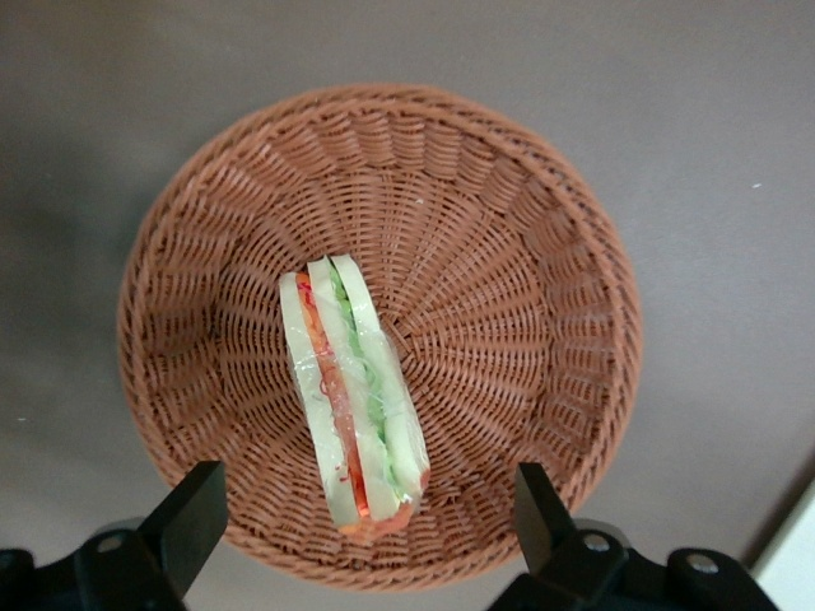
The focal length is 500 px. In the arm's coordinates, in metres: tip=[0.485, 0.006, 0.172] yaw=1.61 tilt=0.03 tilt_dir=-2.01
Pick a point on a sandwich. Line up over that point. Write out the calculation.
Sandwich: pixel (355, 388)
Going straight down, the gripper lands at: (389, 396)
Gap right in the image ≈ -0.016 m
Gap up in the image ≈ 0.003 m
Image right, in the arm's axes = (cos(yaw), sin(yaw)) = (cos(1.61), sin(1.61)) = (-0.039, 0.999)
Image up, in the arm's axes = (-sin(yaw), cos(yaw)) = (-0.999, -0.039)
Move = gap right × image right + gap up × image up = -0.016 × (-0.039, 0.999) + 0.003 × (-0.999, -0.039) = (-0.002, -0.016) m
Target = tip + move = (0.485, 0.006) + (-0.002, -0.016) = (0.483, -0.010) m
Distance to move = √((-0.002)² + (-0.016)²) = 0.016 m
Lined up already (within 0.02 m)? 0.016 < 0.02, so yes
